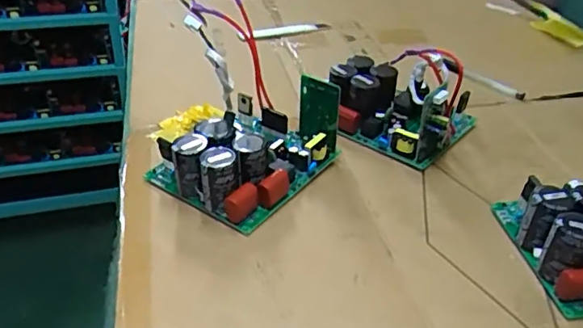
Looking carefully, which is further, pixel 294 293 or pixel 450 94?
pixel 450 94

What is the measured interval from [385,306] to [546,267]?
0.416ft

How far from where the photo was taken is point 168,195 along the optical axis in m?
0.462

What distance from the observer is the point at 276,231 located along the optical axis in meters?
0.432

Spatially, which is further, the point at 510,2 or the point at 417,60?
the point at 510,2

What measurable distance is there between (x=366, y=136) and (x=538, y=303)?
0.760 feet

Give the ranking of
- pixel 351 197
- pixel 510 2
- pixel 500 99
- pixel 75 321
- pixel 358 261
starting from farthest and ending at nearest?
pixel 75 321
pixel 510 2
pixel 500 99
pixel 351 197
pixel 358 261

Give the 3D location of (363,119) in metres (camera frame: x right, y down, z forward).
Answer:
(0.072, -0.044, 0.537)

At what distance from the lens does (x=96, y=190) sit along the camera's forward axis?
1.320m

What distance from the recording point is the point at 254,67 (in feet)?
1.682

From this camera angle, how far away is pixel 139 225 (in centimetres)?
43.5

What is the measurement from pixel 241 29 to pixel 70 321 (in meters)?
1.043

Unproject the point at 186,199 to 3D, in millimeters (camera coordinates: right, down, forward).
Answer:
(-87, 30, 451)

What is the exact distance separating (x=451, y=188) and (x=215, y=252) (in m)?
0.225

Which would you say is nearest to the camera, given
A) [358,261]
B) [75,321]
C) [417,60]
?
[358,261]

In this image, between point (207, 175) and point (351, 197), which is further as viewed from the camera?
point (351, 197)

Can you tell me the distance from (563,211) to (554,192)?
0.79 inches

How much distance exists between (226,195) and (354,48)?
0.400m

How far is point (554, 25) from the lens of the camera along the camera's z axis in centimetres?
84.2

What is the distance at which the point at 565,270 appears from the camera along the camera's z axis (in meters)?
0.381

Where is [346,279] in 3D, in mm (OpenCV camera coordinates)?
(40, 84, 395)

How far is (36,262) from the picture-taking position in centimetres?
138.4

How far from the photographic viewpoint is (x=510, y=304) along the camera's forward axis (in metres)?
0.384
